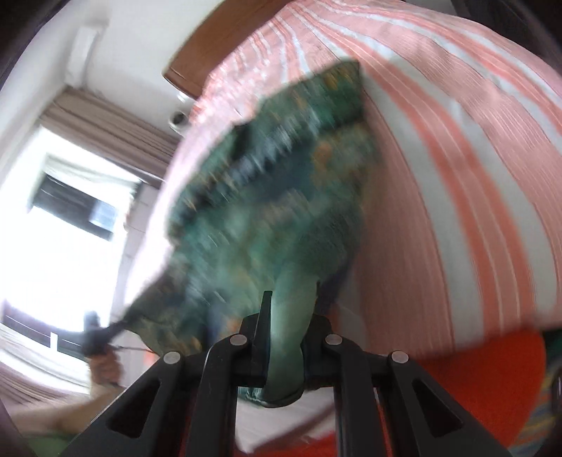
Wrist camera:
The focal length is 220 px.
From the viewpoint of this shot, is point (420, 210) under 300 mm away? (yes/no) yes
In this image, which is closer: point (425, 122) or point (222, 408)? point (222, 408)
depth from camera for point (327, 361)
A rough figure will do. approximately 70 mm
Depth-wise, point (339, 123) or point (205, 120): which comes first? point (339, 123)
